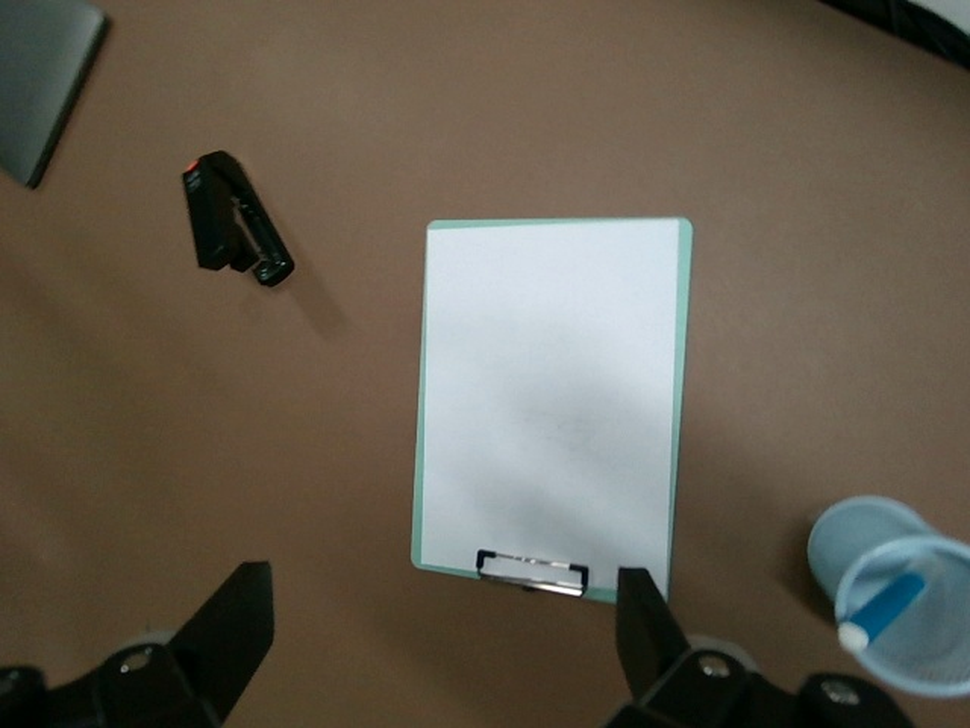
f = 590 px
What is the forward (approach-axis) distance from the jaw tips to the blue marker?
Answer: 14.8 cm
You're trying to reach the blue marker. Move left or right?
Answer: right
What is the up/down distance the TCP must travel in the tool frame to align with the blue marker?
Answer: down by 10.8 cm
